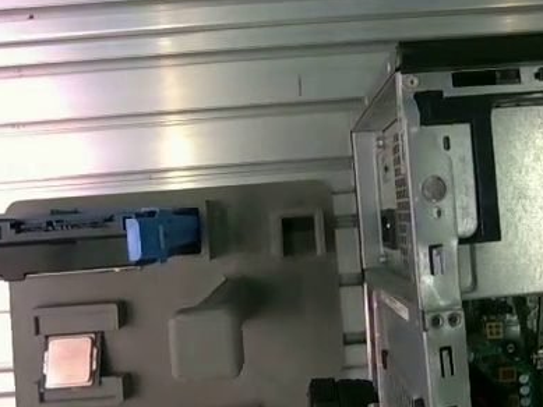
> Before I do anything, I need to know how wide the processor chip seen at (x=71, y=356) is. Use cm. Just the number.
3.5
